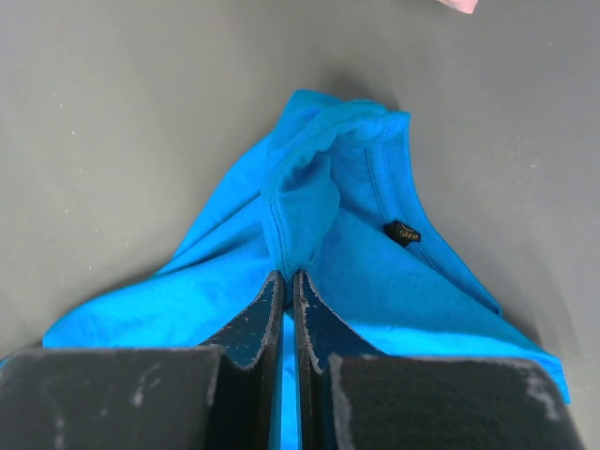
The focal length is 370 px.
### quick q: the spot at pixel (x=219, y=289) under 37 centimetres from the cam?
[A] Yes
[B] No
A

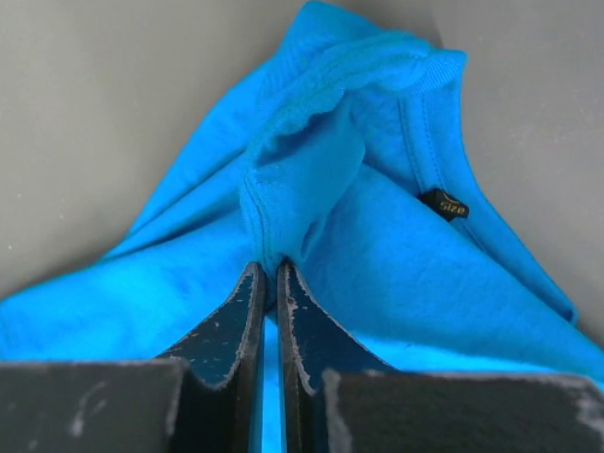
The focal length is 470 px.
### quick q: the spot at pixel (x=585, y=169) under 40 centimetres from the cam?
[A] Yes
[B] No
A

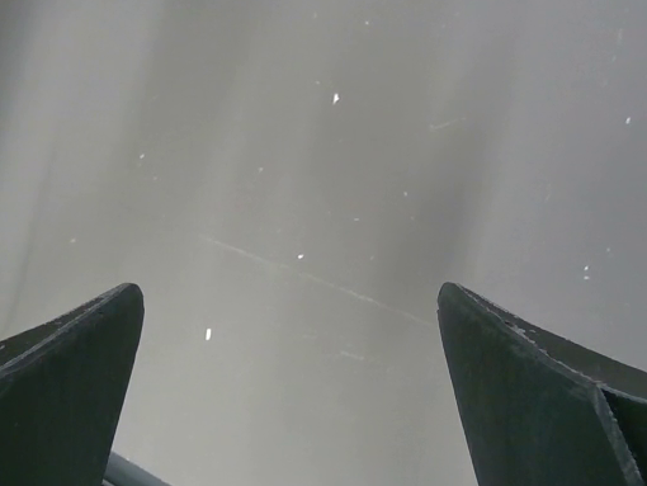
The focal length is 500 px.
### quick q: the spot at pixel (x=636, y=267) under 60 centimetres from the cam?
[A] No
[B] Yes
B

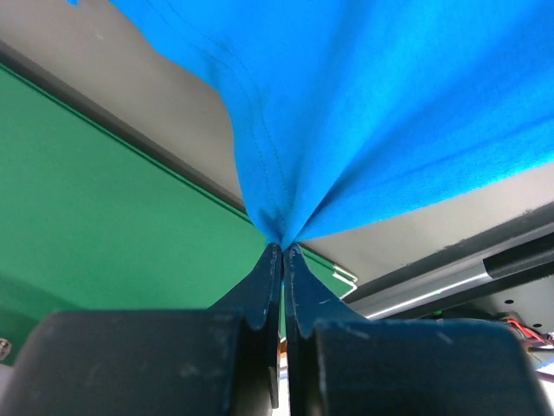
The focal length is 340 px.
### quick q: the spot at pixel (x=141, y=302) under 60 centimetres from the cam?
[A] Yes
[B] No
A

